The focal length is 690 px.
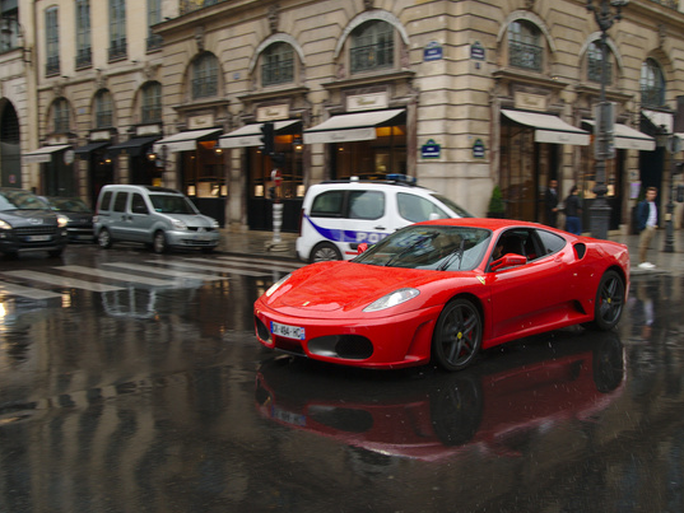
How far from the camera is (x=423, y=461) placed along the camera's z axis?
13.1 ft

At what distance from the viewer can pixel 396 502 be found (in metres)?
3.45

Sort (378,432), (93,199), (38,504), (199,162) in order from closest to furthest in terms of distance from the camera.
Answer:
(38,504) → (378,432) → (199,162) → (93,199)

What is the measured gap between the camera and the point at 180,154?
92.4 feet

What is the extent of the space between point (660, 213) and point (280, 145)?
14.5 metres

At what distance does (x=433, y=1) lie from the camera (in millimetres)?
18264

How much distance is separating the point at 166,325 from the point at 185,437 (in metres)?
3.84

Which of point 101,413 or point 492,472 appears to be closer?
point 492,472

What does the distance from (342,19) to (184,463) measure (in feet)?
62.5

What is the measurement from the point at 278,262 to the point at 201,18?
13.9 meters

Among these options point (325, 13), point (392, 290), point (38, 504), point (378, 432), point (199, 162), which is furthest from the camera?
point (199, 162)

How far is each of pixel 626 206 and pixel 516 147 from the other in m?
6.13

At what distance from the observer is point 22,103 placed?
3761 cm

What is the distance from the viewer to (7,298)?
9919mm

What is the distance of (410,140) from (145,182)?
620 inches

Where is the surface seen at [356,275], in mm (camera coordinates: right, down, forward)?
(129, 176, 6319)

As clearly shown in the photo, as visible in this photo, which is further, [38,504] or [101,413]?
[101,413]

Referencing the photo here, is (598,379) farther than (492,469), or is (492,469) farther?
(598,379)

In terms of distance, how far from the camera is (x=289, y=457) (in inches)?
159

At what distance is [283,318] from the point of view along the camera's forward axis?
584 cm

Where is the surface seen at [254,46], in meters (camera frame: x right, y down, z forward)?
(-3.07, -7.35, 24.12)

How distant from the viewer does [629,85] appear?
23.7 m

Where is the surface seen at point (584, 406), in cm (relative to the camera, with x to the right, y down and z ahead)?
(179, 111, 505)
